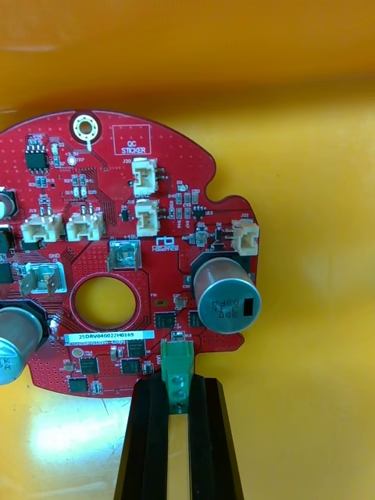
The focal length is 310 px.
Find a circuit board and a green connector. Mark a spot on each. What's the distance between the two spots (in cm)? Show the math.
Circuit board: pixel (118, 258), depth ≈ 8.8 cm
Green connector: pixel (176, 366), depth ≈ 9.3 cm
Offset across the image ≈ 3.7 cm
Depth offset = 9.3 - 8.8 = 0.5 cm
Straight-line distance = √(offset across the image² + depth offset²) = √(3.7² + 0.5²) = 3.7 cm
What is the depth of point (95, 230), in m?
0.083
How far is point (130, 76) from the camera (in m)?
0.088
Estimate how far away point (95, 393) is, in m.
0.106
